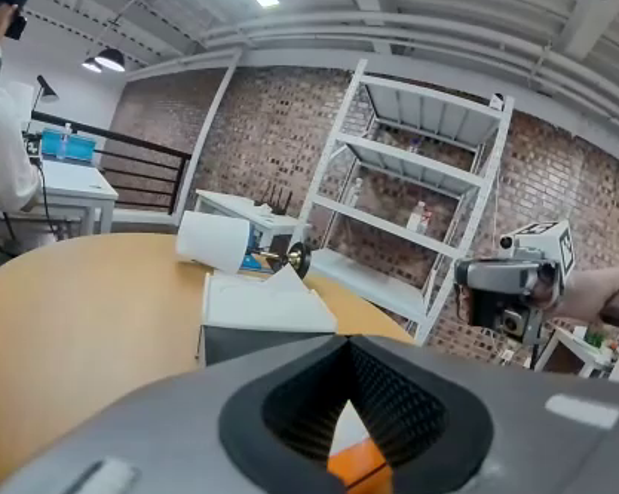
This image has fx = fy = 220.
Next: depth of the spot at <493, 67> minus depth of the spot at <250, 337>. [meters] Number only.
0.84
From the camera, how far is the spot at <367, 297>? [meters] Number only.
1.31
The spot at <199, 77> and the spot at <272, 51>: which of them is farther from the lens?
spot at <199, 77>
Tell me the distance from the camera to the spot at <495, 156>. [meters] Number only.
0.86
